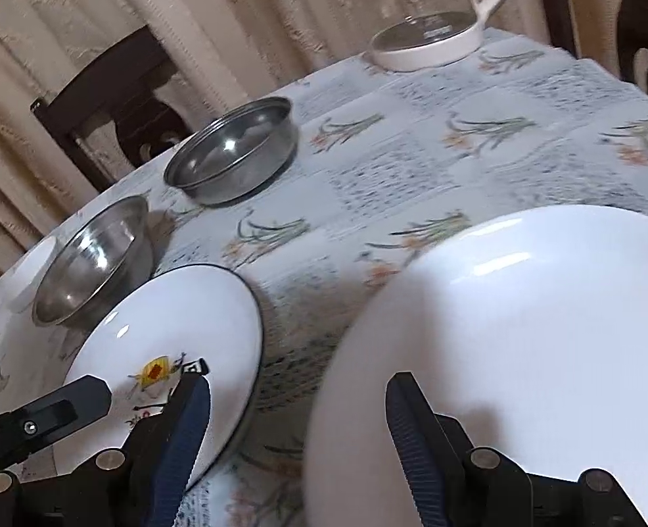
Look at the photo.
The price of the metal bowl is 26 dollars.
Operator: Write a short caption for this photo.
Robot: Robot gripper over plates and bowls
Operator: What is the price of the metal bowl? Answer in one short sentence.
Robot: The metal bowl costs 26 dollars.
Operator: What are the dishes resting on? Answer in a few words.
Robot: A table with a floral tablecloth
Operator: Estimate the distance that separates the yellow-and-black drawing at 154,372 and the plain white plate at 594,372. I need it in cm.
Robot: 25.9 cm
Operator: Checking: how far is the plain white plate at 594,372 from my camera right now (cm)?
Robot: 14.5 cm
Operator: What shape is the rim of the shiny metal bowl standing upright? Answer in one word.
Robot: Round
